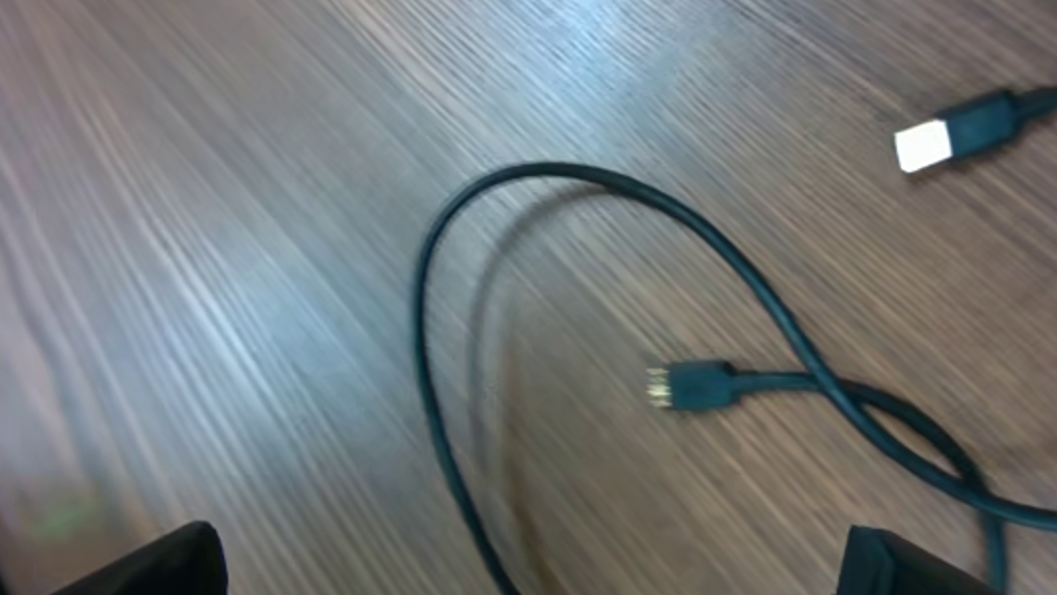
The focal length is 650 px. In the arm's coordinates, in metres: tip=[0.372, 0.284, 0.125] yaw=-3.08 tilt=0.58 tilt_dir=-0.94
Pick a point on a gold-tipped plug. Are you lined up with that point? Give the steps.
Gold-tipped plug: pixel (657, 375)
Where the gripper would land: (676, 444)
Gap right in the image ≈ -0.007 m
Gap up in the image ≈ 0.023 m
Image right, in the arm's axes = (cos(yaw), sin(yaw)) = (cos(-3.08), sin(-3.08)) = (-0.998, -0.062)
Image up, in the arm's axes = (-sin(yaw), cos(yaw)) = (0.062, -0.998)
Move = gap right × image right + gap up × image up = -0.007 × (-0.998, -0.062) + 0.023 × (0.062, -0.998) = (0.008, -0.023) m
New position = tip + move = (0.372, 0.284) + (0.008, -0.023) = (0.380, 0.261) m
Length of the move = √(0.008² + (-0.023)²) = 0.024 m
Lined up (within 0.02 m)? 0.024 ≥ 0.02, so no
